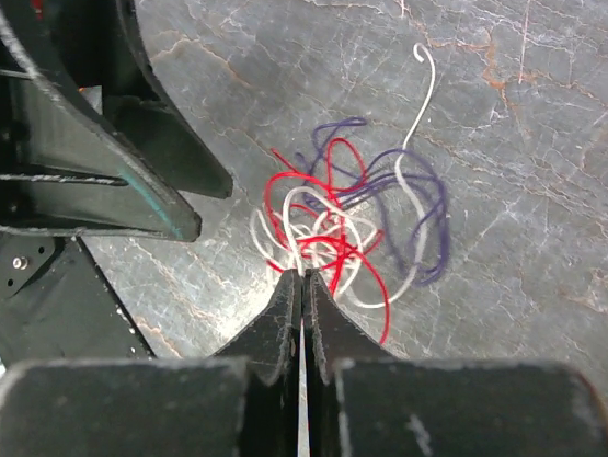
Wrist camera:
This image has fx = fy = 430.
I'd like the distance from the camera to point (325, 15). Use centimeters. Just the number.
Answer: 30.5
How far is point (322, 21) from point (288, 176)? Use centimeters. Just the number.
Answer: 11.5
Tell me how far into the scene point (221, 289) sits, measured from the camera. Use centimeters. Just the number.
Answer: 30.2
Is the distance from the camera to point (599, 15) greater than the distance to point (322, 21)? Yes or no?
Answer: no
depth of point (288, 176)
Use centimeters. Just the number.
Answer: 29.8
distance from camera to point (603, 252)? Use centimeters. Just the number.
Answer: 23.4
